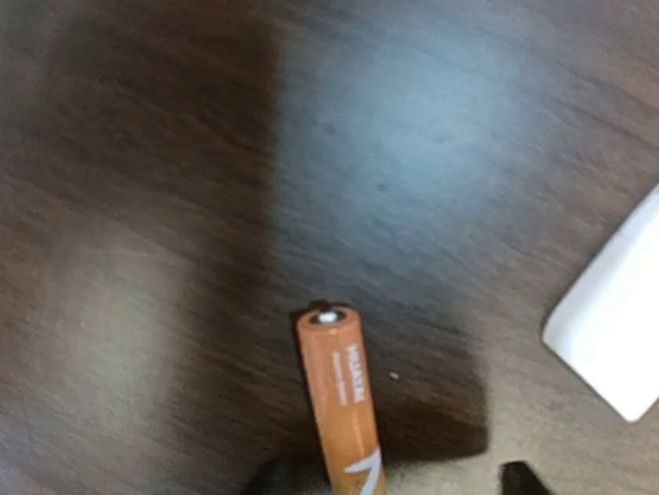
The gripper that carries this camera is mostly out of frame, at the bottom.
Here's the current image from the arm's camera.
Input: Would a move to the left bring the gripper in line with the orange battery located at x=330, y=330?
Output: Yes
